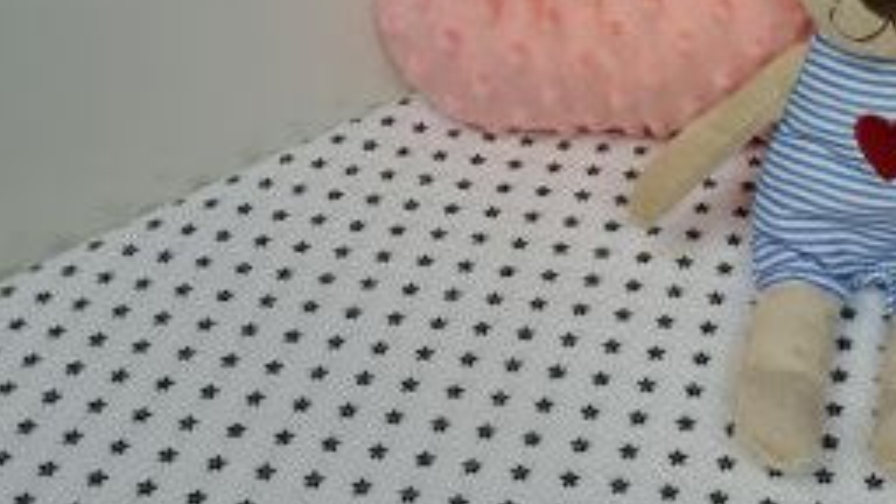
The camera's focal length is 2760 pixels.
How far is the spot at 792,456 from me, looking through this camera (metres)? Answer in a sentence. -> Along the camera's viewing axis, the spot at 792,456 is 1.20 meters out.
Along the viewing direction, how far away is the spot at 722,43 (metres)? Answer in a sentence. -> The camera is separated from the spot at 722,43 by 1.34 meters.
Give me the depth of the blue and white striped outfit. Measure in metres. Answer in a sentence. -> In camera coordinates, the blue and white striped outfit has a depth of 1.27 meters.
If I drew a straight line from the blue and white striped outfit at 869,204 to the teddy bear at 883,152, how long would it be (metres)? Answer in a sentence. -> The estimated distance from the teddy bear at 883,152 to the blue and white striped outfit at 869,204 is 0.03 meters.
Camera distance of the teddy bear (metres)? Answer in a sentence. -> The teddy bear has a depth from the camera of 1.26 meters.
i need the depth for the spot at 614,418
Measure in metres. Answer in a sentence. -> The distance between the lens and the spot at 614,418 is 1.24 meters.
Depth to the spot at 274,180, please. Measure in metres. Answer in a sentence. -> Seen from the camera, the spot at 274,180 lies at a depth of 1.38 meters.
